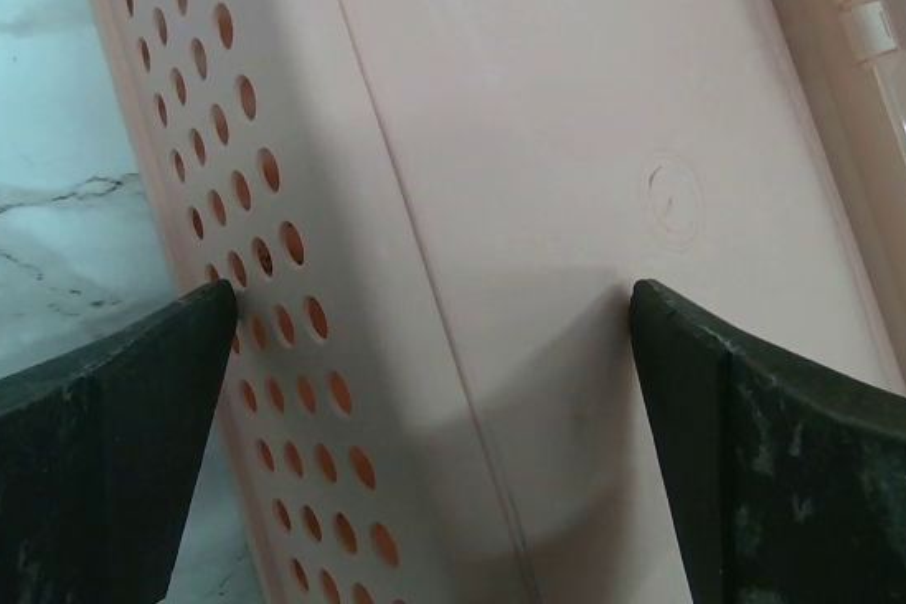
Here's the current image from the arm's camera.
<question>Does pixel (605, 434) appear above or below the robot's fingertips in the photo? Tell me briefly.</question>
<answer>In the photo, pixel (605, 434) is below the robot's fingertips.</answer>
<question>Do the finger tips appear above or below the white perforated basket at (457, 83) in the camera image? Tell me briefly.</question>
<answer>The finger tips appear below the white perforated basket at (457, 83) in the camera image.</answer>
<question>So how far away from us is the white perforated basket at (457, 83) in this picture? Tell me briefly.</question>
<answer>Estimated at 12.8 centimeters.</answer>
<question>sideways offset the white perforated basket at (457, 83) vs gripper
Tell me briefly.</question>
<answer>0.5 centimeters right, approximately.</answer>
